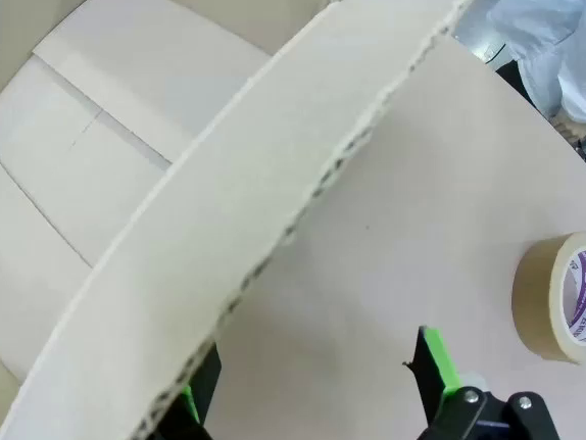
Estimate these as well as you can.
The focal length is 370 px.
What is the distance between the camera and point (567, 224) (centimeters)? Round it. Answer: 29 cm
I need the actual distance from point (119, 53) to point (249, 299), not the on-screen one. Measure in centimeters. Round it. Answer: 24 cm
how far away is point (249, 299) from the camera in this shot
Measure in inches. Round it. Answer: 10 in
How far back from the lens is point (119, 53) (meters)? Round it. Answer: 0.28 m
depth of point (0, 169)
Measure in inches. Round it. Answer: 10 in
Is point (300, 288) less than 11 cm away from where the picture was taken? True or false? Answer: false
